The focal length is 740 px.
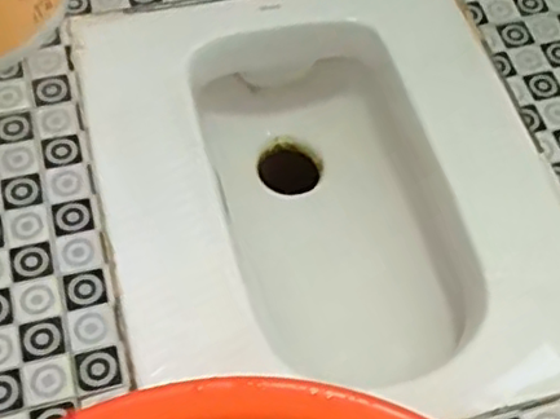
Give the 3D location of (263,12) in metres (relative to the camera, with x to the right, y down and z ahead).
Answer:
(-0.017, -0.216, 0.841)

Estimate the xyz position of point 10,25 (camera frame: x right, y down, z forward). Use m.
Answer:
(-0.267, -0.182, 0.777)

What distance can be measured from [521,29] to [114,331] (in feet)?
1.791

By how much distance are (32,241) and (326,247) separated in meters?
0.332

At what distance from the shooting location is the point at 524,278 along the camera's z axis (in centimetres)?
64.6

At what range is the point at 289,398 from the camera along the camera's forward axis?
44.8cm

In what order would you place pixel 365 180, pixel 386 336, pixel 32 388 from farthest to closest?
1. pixel 365 180
2. pixel 386 336
3. pixel 32 388

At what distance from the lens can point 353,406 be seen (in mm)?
449

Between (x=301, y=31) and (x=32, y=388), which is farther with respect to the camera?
(x=301, y=31)

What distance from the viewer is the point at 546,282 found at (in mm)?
642

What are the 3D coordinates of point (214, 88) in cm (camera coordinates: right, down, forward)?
(-7.7, -14.2, 90.1)

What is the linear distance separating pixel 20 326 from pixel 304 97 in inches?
17.26

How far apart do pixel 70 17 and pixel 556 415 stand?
2.061 feet

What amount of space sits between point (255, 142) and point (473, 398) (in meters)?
0.453

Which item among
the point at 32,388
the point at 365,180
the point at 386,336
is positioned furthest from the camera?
the point at 365,180

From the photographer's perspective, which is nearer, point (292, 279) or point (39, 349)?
point (39, 349)

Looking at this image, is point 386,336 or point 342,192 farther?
point 342,192

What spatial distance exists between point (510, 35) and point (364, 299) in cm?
33.3

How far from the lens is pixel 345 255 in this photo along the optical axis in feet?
2.762

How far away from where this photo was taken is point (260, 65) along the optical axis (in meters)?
0.866

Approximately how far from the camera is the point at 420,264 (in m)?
0.771

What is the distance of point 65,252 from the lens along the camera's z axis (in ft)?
2.195

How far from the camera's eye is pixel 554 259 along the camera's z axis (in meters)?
0.655
